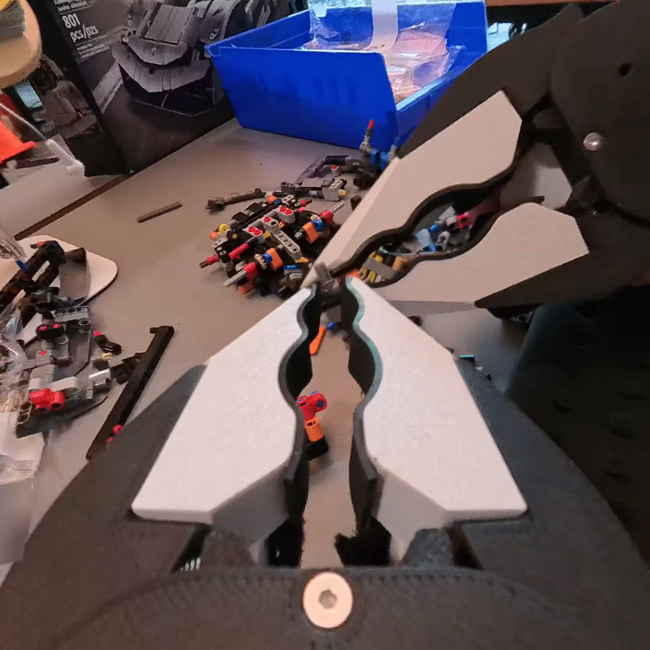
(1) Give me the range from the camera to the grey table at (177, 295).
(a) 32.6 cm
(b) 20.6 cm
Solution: a
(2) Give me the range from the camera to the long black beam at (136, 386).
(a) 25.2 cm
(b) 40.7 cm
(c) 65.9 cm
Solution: a
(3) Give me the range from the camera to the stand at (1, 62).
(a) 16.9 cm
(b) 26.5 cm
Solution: b
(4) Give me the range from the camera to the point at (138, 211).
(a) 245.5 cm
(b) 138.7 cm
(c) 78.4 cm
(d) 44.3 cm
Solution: d
